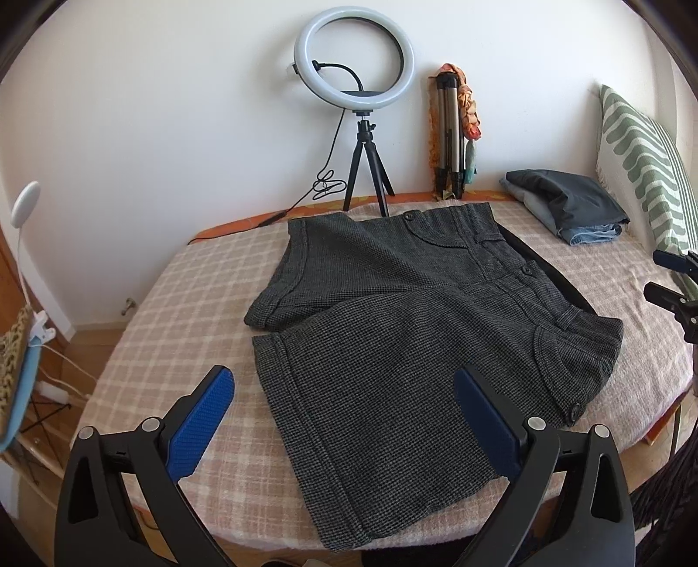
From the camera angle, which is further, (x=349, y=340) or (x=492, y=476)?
(x=349, y=340)

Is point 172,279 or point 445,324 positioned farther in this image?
point 172,279

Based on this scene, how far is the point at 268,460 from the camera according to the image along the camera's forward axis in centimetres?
19.6

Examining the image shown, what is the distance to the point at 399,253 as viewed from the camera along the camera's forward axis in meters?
0.356

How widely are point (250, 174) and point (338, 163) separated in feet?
0.700

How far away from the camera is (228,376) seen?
4.00 inches

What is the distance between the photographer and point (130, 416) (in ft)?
0.765

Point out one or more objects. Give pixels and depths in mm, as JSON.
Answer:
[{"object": "checked bed cover", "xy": [183, 314], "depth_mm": 373}]

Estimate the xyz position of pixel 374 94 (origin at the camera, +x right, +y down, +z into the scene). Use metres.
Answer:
(0.059, -0.386, 0.426)

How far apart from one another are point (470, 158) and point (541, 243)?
9.65 inches

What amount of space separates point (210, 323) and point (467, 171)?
1.915 feet

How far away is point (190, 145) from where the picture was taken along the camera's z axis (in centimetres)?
51.3

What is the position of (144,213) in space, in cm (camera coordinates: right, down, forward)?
(-59.5, -22.5, 61.1)

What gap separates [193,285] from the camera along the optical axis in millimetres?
436

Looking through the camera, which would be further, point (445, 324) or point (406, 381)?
point (445, 324)

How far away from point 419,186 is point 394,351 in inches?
19.86

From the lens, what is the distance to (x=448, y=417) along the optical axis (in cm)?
19.3

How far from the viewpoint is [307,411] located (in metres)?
0.214
